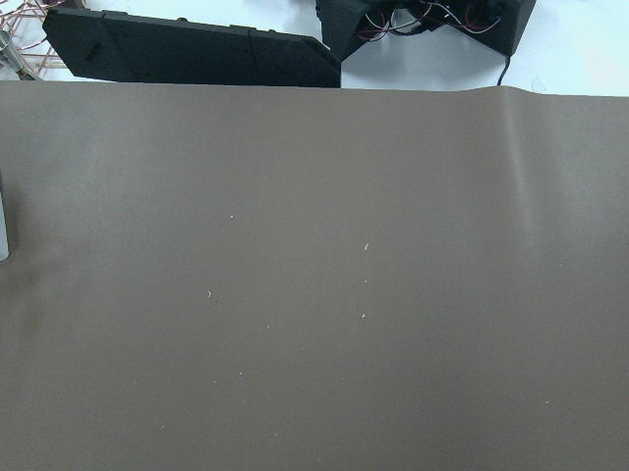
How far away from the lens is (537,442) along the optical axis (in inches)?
15.33

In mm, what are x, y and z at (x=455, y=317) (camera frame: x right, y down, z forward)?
(133, 75, 434)

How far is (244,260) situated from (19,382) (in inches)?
9.46

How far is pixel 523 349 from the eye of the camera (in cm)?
41.9

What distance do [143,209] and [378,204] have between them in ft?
0.832

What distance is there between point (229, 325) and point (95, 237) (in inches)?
7.01

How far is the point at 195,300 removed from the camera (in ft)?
1.489

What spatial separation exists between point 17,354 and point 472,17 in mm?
699

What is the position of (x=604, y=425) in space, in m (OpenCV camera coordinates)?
(0.250, 0.161, 0.391)

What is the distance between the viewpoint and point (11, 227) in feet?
1.628

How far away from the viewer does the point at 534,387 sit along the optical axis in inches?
16.00

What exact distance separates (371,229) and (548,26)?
49.6cm

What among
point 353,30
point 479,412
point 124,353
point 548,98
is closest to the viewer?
point 479,412

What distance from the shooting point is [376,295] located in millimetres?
446

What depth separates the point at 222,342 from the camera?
1.431ft

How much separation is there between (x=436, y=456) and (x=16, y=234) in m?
0.479

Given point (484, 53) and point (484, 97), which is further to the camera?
point (484, 53)

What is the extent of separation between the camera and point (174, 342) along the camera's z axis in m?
0.438

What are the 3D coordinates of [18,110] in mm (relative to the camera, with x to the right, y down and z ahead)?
(-364, -157, 558)

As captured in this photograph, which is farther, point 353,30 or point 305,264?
point 353,30

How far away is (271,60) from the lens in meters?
0.550

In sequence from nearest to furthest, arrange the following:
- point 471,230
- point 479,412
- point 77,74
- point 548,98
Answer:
point 479,412 < point 471,230 < point 548,98 < point 77,74
